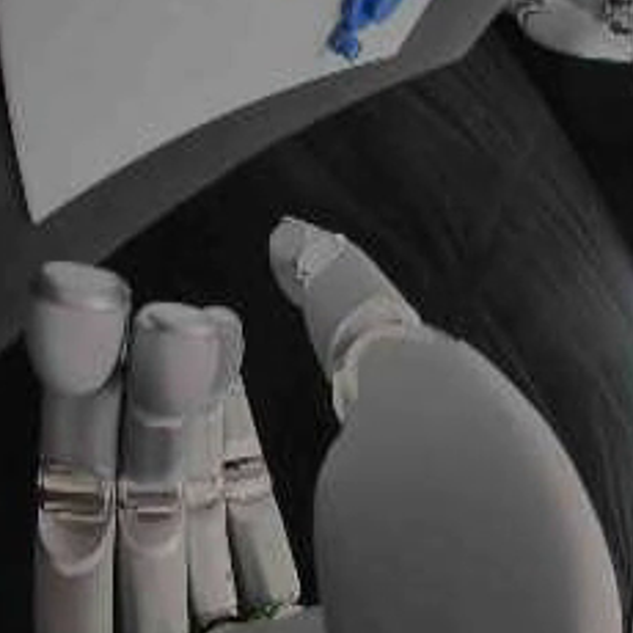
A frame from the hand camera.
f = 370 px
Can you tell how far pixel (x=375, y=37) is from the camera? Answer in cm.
about 32.1cm
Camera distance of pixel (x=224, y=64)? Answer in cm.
about 19.5cm
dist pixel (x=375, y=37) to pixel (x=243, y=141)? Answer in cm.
about 15.2cm
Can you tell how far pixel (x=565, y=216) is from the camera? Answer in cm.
about 174.7cm
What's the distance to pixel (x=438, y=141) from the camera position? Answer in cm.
about 126.3cm
